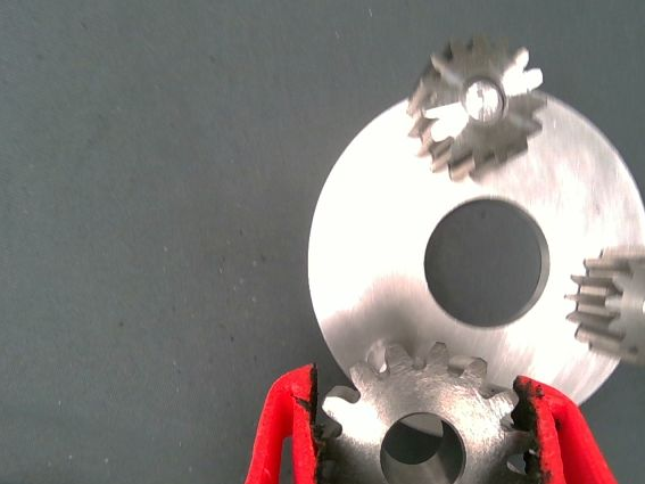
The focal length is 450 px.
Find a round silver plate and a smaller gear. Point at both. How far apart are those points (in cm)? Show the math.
Round silver plate: at (381, 205), depth ≈ 17.0 cm
Smaller gear: at (644, 304), depth ≈ 15.3 cm
Gap across the image ≈ 9.8 cm
Depth gap = 17.0 - 15.3 = 1.7 cm
Total distance = √(gap across the image² + depth gap²) = √(9.8² + 1.7²) = 9.9 cm
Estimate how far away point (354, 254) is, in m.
0.169
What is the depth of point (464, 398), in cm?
8.2
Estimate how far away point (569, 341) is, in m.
0.180
